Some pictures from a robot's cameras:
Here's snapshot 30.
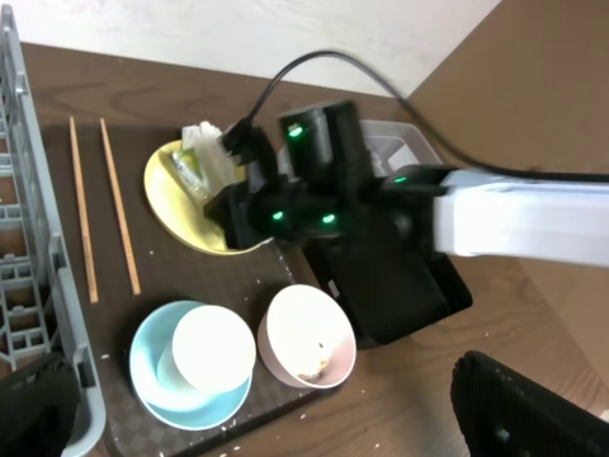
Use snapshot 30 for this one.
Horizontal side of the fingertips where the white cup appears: left
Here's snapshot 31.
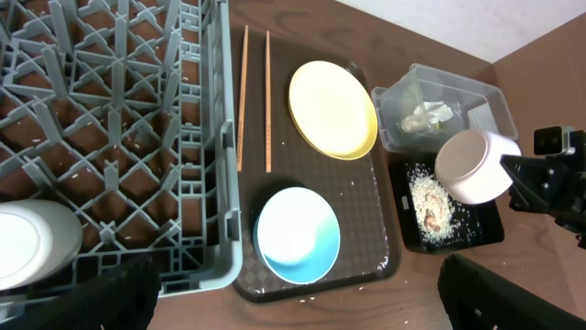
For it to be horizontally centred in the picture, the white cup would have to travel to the left.
